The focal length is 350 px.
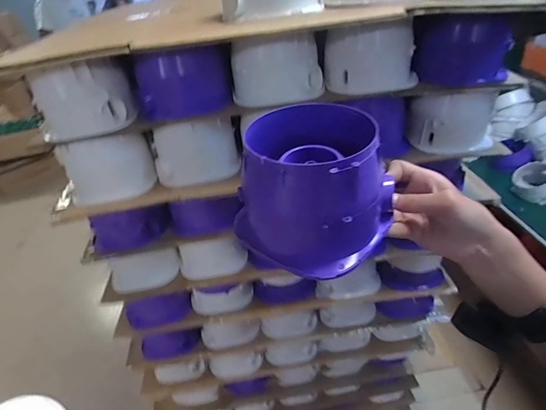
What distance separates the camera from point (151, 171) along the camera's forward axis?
22.34 inches

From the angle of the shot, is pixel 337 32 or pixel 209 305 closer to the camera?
pixel 337 32

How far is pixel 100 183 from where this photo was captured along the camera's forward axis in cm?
54.0

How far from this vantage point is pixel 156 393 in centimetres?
90.8

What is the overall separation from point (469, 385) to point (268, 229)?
1.604 metres

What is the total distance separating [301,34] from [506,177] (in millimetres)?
1110

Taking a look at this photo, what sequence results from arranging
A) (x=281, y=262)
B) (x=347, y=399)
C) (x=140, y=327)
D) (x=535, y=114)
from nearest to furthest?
(x=281, y=262)
(x=140, y=327)
(x=347, y=399)
(x=535, y=114)

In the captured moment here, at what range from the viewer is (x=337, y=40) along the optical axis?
503mm

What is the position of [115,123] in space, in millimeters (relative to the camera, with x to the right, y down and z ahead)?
(-228, -118, 511)

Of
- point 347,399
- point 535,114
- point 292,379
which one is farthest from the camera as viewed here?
point 535,114

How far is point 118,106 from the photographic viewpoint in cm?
50.5

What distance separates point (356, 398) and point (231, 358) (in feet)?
1.928

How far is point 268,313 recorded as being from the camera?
0.770 metres

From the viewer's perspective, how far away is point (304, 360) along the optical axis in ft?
2.933

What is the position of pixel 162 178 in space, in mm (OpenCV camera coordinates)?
(-177, -43, 570)

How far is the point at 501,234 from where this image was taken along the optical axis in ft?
1.078

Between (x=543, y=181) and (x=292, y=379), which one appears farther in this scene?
(x=543, y=181)

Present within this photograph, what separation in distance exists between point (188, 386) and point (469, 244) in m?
0.832

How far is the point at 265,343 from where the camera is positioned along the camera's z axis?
0.833m

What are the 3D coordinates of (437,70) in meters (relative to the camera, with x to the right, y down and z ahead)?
(0.312, -0.255, 0.669)

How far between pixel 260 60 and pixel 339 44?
4.58 inches

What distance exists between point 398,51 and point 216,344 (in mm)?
696

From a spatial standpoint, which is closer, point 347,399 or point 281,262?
point 281,262
